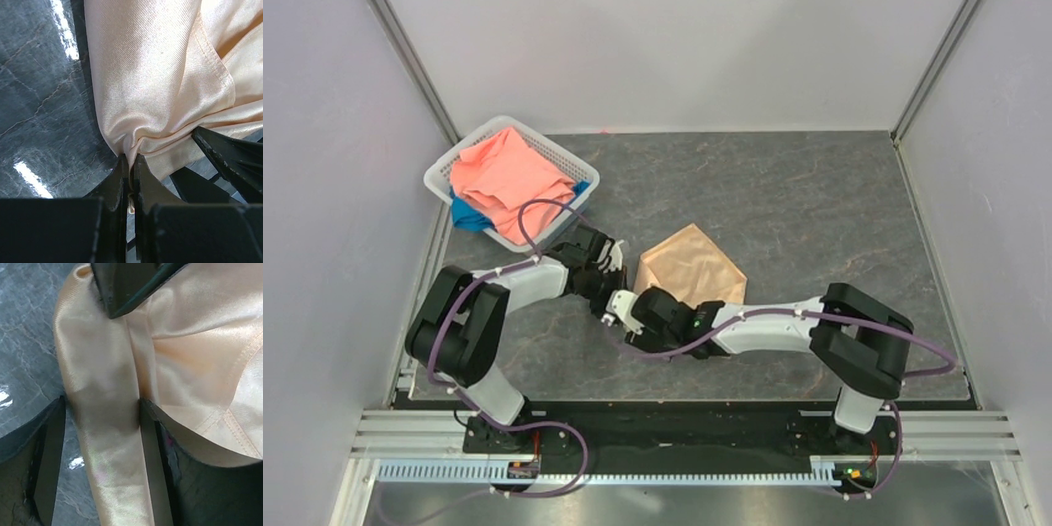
The rolled strip located at (97, 408) is how far from the camera? I need it in centimeters. Roughly is fine. Digits only.
Answer: 14
